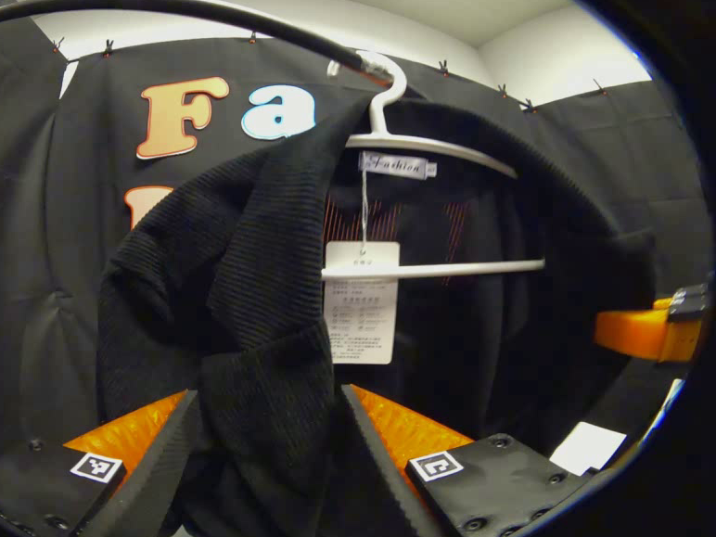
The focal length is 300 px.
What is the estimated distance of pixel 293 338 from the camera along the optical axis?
14.6 cm

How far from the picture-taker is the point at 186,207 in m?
0.160

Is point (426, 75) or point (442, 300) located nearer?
point (442, 300)

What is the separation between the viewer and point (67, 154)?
0.489m

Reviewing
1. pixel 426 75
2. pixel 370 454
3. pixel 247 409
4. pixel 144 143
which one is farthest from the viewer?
pixel 426 75

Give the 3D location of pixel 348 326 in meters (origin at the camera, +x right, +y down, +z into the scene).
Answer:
(-0.005, 0.043, 0.192)

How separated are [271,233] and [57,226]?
83.5cm

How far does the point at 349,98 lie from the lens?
0.829 m

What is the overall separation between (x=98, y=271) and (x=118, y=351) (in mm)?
757

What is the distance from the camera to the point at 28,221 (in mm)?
383

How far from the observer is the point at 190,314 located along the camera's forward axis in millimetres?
166

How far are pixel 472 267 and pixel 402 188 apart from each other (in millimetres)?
77

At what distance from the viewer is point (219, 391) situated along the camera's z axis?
15.1 cm

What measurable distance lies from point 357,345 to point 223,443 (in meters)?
0.115

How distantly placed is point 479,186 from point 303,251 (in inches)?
5.83

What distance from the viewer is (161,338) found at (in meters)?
0.158

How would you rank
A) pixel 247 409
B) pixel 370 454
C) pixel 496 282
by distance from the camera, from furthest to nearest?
1. pixel 496 282
2. pixel 247 409
3. pixel 370 454

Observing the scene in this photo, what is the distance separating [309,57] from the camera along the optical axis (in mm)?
812

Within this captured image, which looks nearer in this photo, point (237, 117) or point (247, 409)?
point (247, 409)

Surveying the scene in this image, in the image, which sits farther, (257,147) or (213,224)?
(257,147)

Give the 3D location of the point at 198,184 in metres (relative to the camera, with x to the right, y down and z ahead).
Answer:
(-0.100, -0.063, 0.163)

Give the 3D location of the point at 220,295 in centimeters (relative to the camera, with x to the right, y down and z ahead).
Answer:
(-7.8, 1.8, 15.6)

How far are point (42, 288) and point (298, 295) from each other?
819 mm
